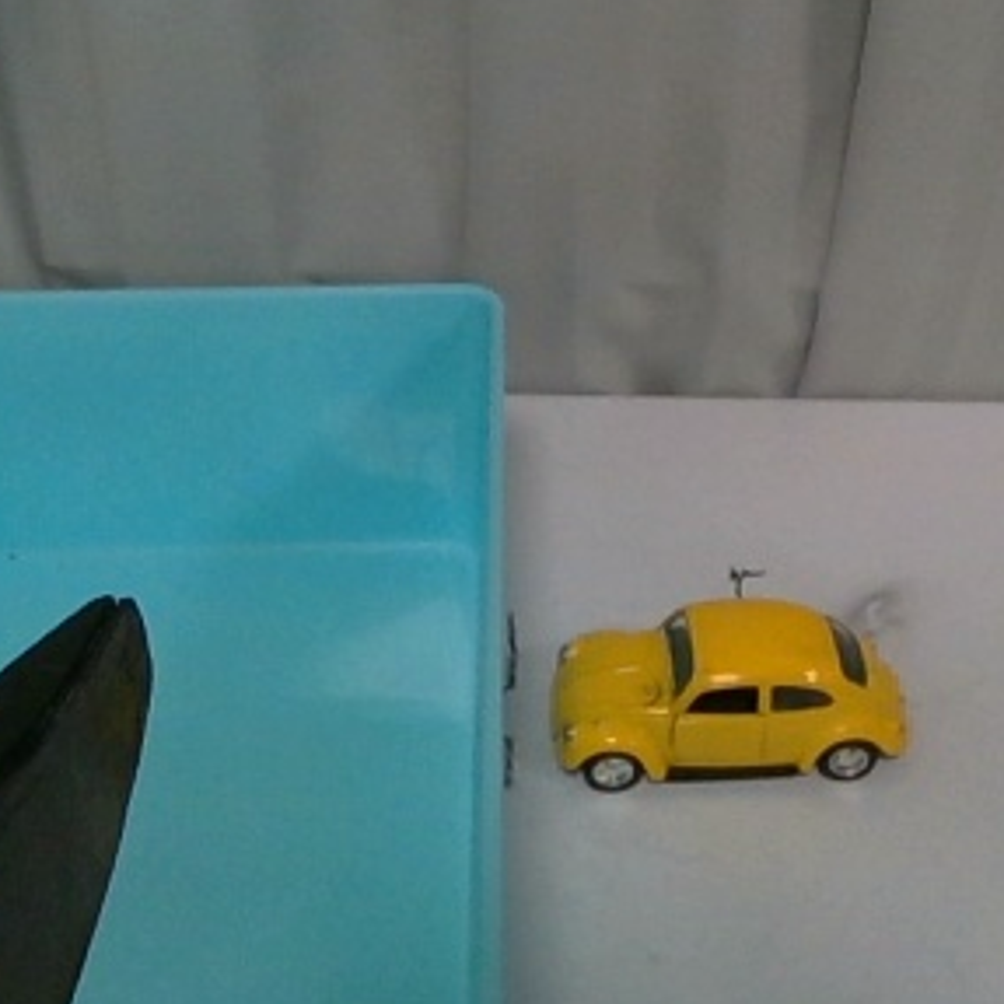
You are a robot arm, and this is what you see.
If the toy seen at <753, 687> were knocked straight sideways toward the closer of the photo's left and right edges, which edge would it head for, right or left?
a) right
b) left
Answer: a)
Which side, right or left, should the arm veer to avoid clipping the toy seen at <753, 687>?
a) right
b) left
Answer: b)
